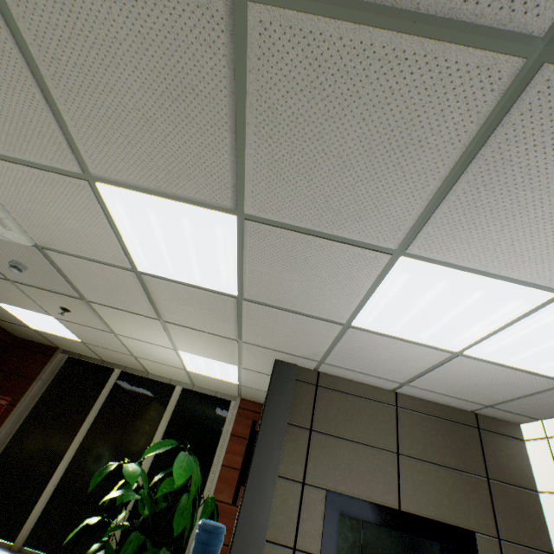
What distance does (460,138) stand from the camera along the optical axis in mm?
1129

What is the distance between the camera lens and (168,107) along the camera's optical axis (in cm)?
130

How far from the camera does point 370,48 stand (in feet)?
3.19

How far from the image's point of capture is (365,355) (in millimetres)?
2887

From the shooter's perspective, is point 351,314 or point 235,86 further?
point 351,314

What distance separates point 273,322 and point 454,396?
7.77 ft

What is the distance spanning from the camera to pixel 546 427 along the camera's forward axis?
10.2ft

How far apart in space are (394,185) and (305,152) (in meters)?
0.46

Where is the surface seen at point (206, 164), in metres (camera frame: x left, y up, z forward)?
(0.38, 0.61, 1.50)

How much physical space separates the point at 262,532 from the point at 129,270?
275 centimetres

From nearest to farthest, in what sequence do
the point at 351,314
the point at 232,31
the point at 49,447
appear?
the point at 232,31, the point at 351,314, the point at 49,447

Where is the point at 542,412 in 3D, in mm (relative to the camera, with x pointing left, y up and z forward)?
(-2887, -1474, 3014)

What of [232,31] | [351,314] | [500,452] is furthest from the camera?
[500,452]

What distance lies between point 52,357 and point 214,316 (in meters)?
5.13

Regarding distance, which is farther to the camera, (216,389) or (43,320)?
(216,389)

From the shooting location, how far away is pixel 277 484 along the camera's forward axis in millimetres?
2824

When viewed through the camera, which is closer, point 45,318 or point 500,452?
point 500,452

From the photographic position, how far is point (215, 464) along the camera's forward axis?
5199 millimetres

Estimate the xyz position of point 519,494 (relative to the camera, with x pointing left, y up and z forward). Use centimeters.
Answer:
(-263, -236, 300)

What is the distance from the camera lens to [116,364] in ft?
19.3

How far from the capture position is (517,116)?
3.38 feet

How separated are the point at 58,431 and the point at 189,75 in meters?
6.71

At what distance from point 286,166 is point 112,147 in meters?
0.99
